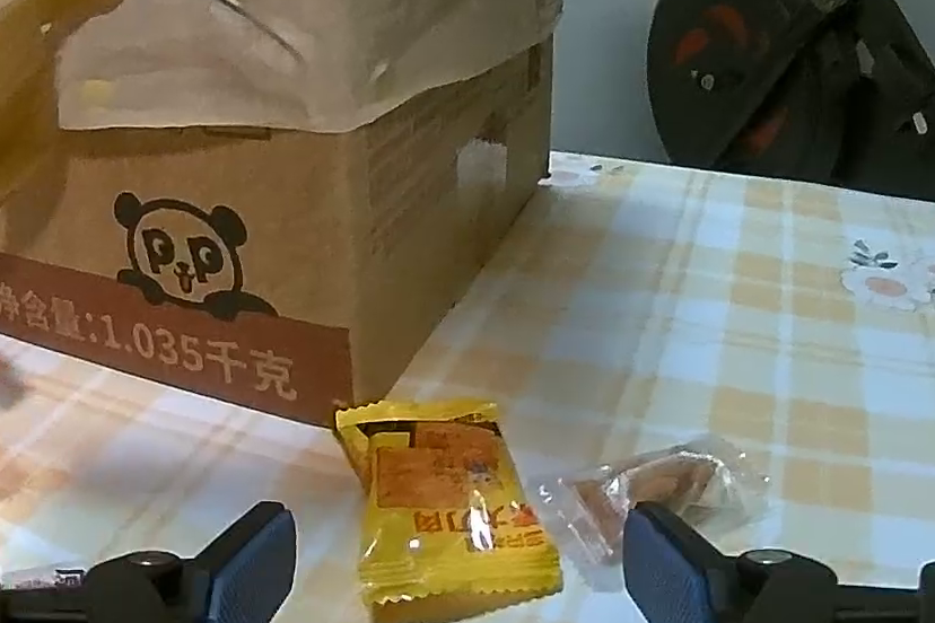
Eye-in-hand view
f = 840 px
The side of the image the box at (195, 18) must move toward to reach the yellow snack packet at (455, 509) is the right.
The box at (195, 18) is the target; the vertical direction the yellow snack packet at (455, 509) needs to travel in the image is up.
